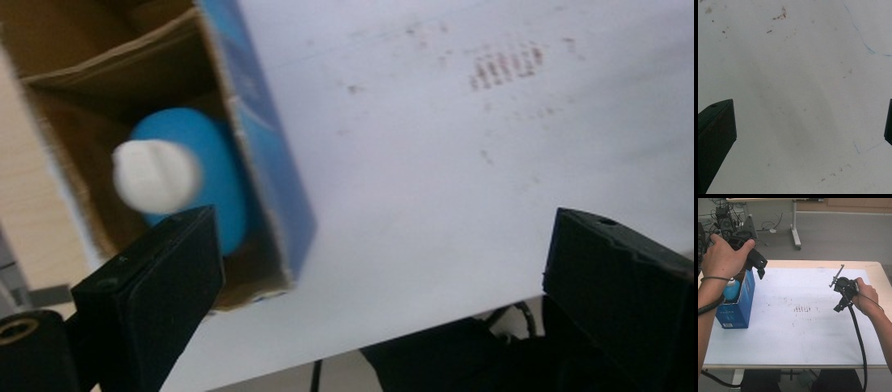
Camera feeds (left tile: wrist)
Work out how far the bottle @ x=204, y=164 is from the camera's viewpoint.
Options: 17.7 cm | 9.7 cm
17.7 cm
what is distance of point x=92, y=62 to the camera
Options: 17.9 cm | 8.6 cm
17.9 cm
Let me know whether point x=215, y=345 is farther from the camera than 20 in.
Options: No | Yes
No
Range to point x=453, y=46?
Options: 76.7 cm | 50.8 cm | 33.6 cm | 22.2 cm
33.6 cm
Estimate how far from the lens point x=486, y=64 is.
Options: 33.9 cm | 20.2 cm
33.9 cm
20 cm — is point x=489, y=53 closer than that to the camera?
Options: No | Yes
No
